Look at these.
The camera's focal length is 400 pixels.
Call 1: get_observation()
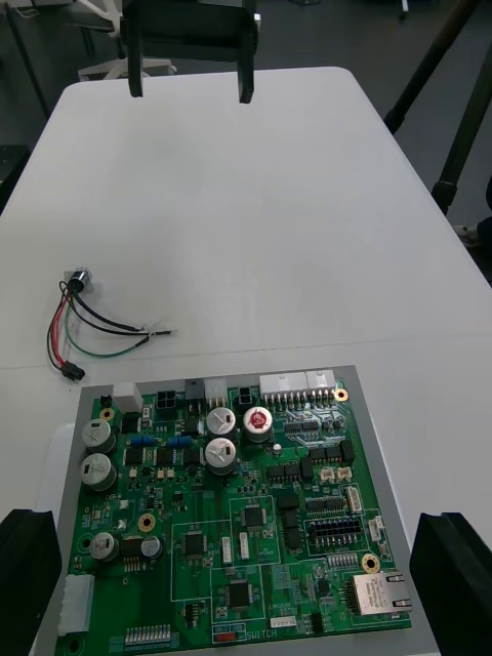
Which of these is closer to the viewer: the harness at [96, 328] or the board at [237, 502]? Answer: board
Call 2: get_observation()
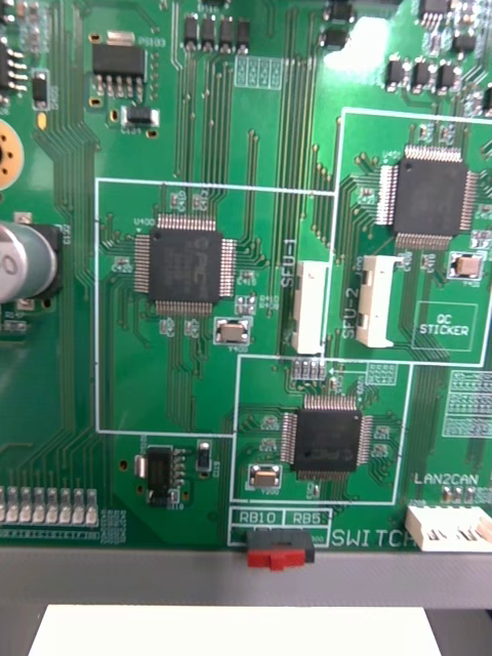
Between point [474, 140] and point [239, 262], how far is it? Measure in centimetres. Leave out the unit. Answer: 13
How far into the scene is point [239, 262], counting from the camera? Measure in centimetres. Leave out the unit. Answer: 21
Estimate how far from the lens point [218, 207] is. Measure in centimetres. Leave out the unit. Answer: 20
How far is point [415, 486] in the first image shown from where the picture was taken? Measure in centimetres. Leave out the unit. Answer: 37
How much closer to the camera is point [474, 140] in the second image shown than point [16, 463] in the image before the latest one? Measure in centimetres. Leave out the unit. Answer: 19
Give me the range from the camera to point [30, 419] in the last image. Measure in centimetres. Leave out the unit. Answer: 21
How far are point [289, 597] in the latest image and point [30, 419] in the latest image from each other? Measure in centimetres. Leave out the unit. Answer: 18
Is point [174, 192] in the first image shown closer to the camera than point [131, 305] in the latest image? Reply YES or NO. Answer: NO
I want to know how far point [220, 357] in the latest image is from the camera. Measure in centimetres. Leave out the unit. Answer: 21
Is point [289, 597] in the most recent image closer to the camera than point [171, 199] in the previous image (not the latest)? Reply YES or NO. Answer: YES
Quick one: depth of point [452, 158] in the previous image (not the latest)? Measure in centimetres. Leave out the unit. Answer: 89
